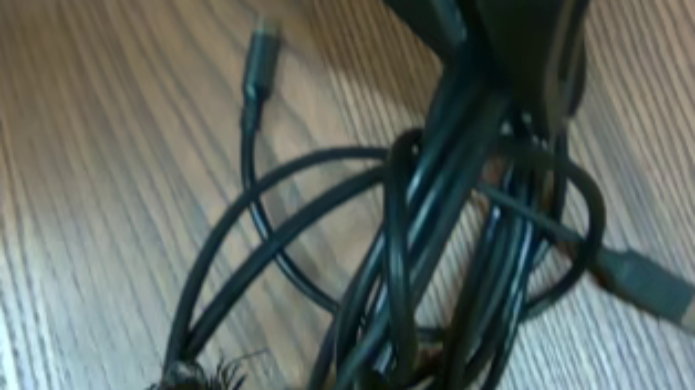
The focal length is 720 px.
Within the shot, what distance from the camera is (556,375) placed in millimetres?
243

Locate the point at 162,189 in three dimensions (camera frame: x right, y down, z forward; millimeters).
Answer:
(-67, -2, 255)

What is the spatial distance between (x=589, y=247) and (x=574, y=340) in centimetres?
3.1

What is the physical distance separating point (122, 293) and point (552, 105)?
156mm

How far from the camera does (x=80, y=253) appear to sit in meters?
0.252

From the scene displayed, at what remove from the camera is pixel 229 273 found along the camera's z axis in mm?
249

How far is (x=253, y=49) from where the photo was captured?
0.260 m

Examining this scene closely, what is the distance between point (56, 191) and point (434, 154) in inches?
6.16

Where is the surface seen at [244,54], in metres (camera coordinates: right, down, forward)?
(-0.039, -0.053, 0.263)

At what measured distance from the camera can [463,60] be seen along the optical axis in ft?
0.579

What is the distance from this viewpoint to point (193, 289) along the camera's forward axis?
240 millimetres

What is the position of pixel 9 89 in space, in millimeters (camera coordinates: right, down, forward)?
(-129, -40, 262)

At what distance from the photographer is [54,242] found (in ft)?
0.828

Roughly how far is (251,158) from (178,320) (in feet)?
0.199

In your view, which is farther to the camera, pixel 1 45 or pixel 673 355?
pixel 1 45

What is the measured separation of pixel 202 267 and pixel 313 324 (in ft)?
0.138

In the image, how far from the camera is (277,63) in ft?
0.860

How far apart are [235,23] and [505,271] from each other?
0.431ft

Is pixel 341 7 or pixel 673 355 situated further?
pixel 341 7

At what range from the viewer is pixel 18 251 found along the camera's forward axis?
25.2 centimetres
